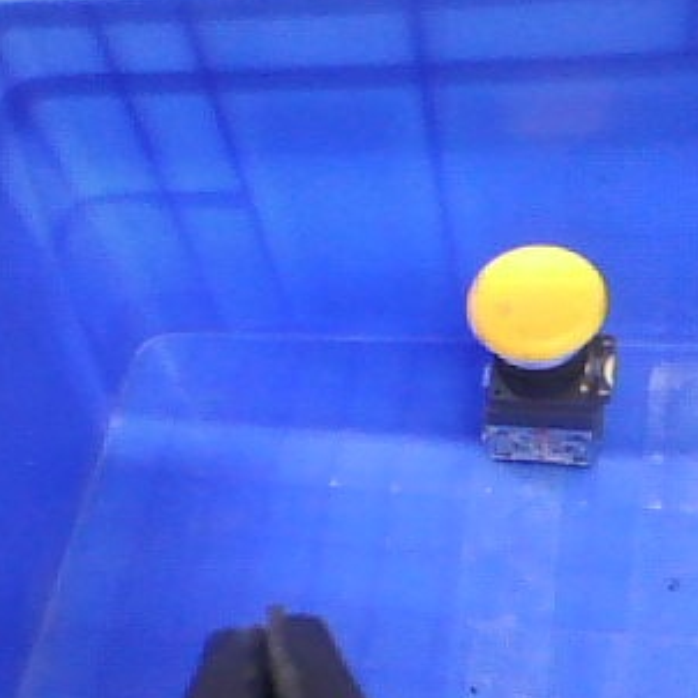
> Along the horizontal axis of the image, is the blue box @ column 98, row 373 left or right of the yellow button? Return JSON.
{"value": "left"}
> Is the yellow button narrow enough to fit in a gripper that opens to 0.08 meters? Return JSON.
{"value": true}
